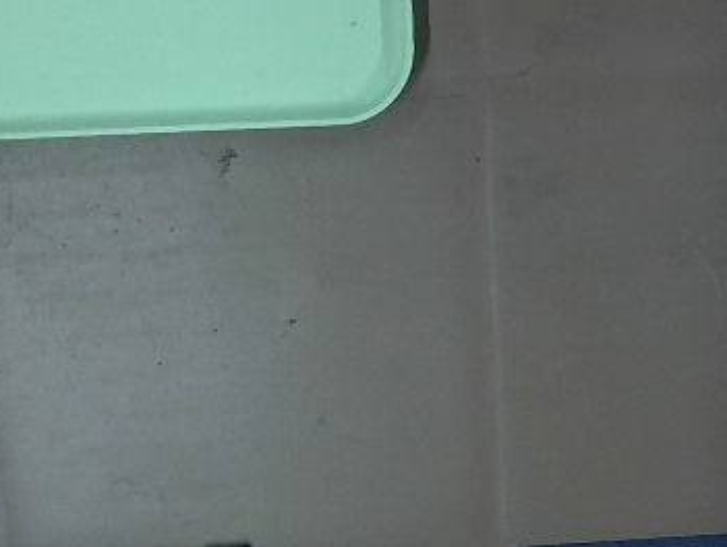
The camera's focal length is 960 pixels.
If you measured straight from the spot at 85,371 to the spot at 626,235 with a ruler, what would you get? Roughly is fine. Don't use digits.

two hundred seventy millimetres

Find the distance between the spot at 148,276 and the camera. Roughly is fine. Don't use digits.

four hundred seventy-three millimetres

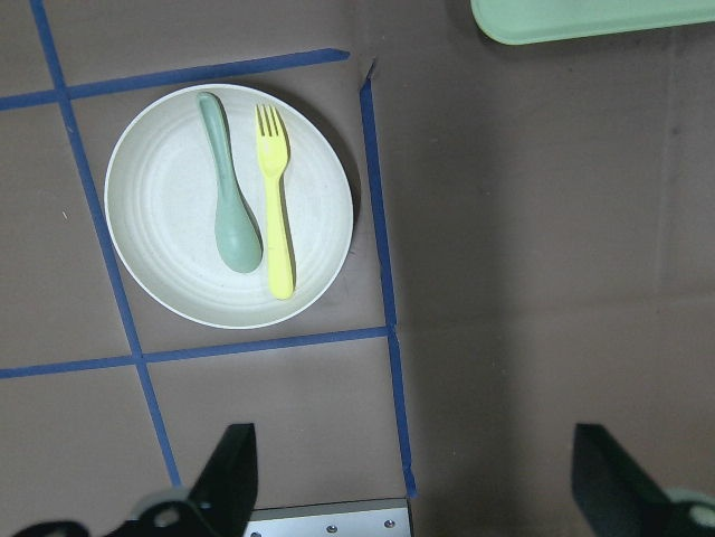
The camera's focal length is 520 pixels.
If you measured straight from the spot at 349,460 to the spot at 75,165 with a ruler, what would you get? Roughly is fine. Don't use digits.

three hundred seventy-two millimetres

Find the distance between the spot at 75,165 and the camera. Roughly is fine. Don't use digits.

four hundred thirty-two millimetres

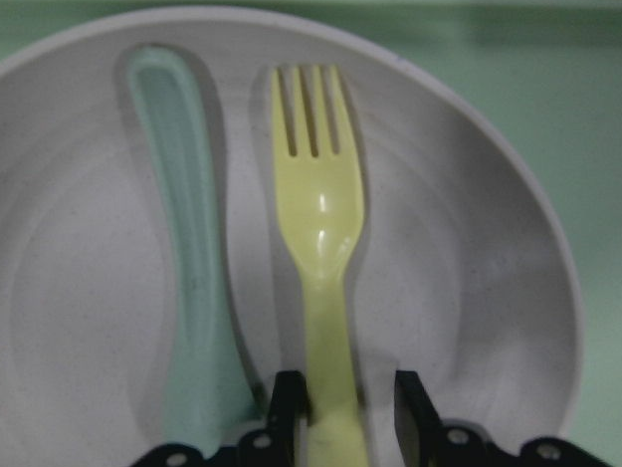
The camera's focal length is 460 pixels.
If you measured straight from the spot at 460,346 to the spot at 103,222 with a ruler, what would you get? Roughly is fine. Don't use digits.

one hundred twenty-two millimetres

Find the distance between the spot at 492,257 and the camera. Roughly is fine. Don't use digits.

one hundred forty millimetres

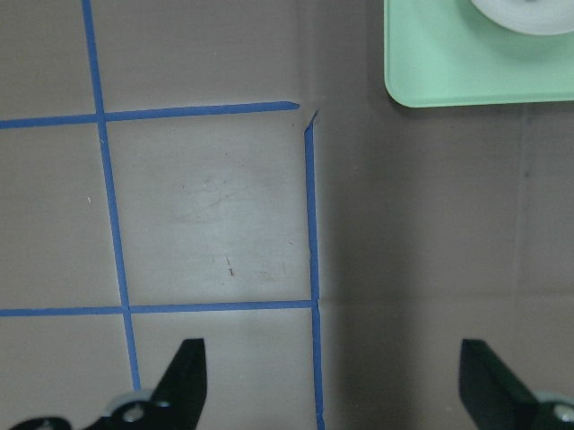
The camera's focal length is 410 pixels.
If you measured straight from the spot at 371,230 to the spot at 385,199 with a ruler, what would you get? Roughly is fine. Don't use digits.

forty millimetres

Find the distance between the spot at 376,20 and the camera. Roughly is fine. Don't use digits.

four hundred fifty millimetres

